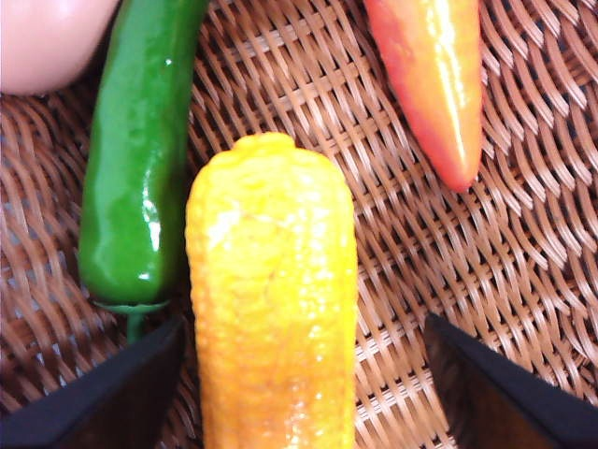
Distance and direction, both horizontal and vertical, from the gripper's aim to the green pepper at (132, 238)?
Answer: Left by 5.1 centimetres, up by 2.4 centimetres.
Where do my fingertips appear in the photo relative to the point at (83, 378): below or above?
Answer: Above.
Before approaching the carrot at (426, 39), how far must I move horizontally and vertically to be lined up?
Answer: Right by 3.5 centimetres, up by 7.8 centimetres.
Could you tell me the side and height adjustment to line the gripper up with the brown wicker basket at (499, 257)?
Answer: Right by 6.9 centimetres, up by 0.6 centimetres.
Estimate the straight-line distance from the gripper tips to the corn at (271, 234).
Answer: 3.5 centimetres.
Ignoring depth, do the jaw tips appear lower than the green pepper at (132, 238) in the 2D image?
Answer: Yes.
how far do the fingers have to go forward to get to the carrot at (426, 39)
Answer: 3.3 centimetres.
